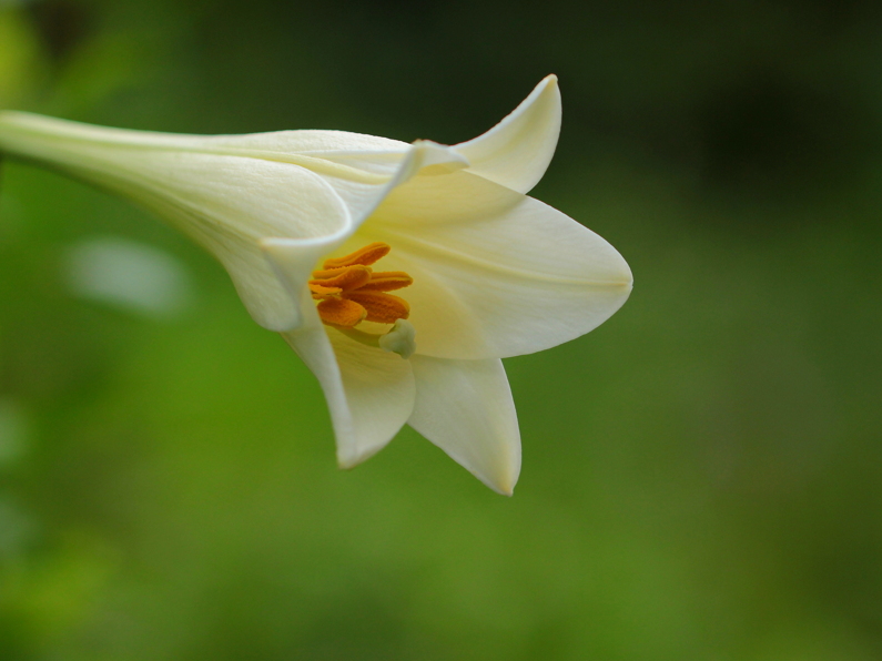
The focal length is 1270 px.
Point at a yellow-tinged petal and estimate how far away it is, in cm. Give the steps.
Position in the image: (493, 268)
Opposite edges: (364, 225), (618, 307)
Apparent size = √((618 − 364)² + (307 − 225)²) = 267 px
Actual size ≈ 6.0 cm
Distance = focal length × actual size ÷ apparent size = 1270 × 6.0 ÷ 267 = 28.5 cm
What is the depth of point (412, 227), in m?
0.289
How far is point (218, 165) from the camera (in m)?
0.276
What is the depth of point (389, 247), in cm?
29.0
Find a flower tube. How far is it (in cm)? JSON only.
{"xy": [376, 258], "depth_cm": 28.7}
